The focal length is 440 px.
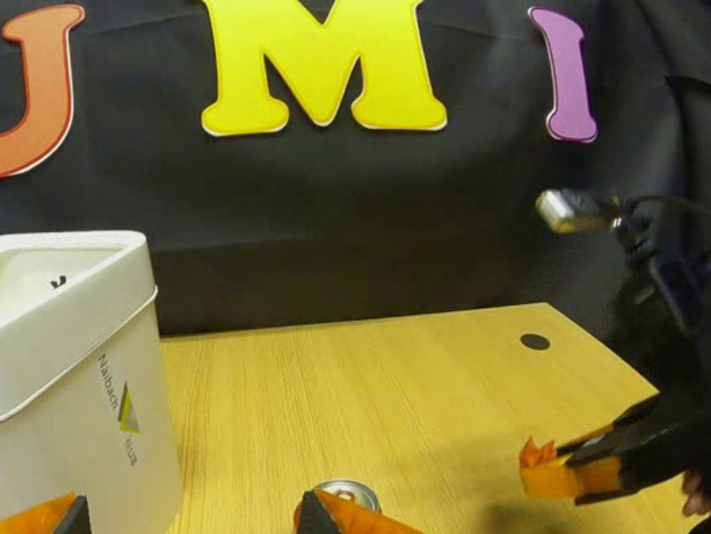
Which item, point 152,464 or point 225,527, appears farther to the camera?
point 225,527

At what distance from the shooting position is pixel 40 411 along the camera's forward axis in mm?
152

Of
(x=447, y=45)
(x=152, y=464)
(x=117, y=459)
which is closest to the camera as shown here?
(x=117, y=459)

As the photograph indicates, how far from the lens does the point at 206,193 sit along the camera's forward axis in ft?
1.767

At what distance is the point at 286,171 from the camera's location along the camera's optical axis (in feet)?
1.836

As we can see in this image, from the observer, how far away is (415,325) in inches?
27.96

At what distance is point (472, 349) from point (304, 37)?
54.5 centimetres

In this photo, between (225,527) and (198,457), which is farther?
(198,457)

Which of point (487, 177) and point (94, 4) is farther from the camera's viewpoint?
point (487, 177)

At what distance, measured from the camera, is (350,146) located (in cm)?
57.2

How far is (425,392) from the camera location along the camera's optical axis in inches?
20.92

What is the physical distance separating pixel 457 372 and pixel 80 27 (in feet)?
2.439

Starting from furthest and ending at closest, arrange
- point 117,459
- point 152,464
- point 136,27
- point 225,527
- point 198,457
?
point 136,27 > point 198,457 > point 225,527 > point 152,464 > point 117,459

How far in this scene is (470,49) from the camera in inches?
23.09

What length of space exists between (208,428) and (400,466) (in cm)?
22.1

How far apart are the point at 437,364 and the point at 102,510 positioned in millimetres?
483

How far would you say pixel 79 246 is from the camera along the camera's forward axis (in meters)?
0.280

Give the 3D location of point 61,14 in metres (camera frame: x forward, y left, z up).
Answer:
(0.414, 0.352, 0.434)

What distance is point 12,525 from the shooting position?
73 mm

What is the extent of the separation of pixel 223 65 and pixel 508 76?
1.433 feet

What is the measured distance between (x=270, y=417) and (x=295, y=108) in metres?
0.440

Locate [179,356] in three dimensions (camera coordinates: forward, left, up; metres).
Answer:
(0.584, 0.254, -0.149)

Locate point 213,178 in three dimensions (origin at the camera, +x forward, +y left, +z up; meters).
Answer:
(0.534, 0.176, 0.134)
